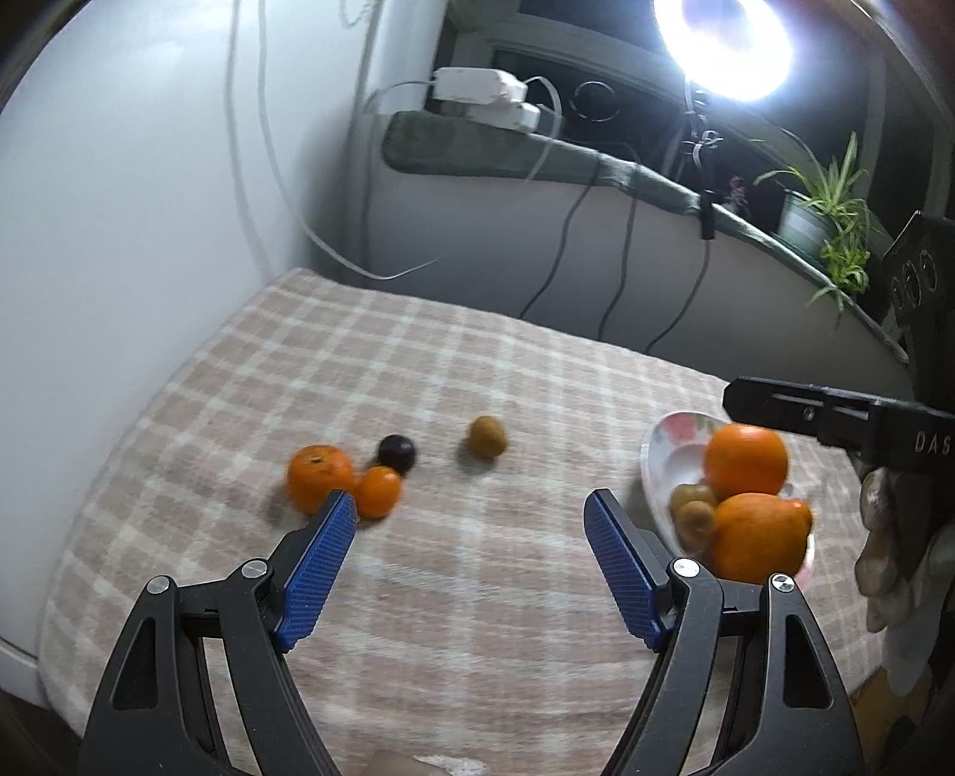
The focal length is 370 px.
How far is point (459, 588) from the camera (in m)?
0.168
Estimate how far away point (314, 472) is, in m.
0.171
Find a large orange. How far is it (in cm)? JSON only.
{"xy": [319, 477], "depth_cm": 17.1}
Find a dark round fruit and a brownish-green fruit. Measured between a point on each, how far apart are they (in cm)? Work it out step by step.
Dark round fruit: pixel (396, 453), depth ≈ 21.0 cm
Brownish-green fruit: pixel (487, 437), depth ≈ 23.0 cm
Gap in the image plane ≈ 5.4 cm
Depth gap = 23.0 - 21.0 = 2.0 cm
Distance = sqrt(gap in the image plane^2 + depth gap^2) = sqrt(5.4^2 + 2.0^2) = 5.8 cm
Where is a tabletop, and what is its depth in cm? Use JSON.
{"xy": [477, 370], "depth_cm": 30.3}
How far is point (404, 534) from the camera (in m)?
0.186
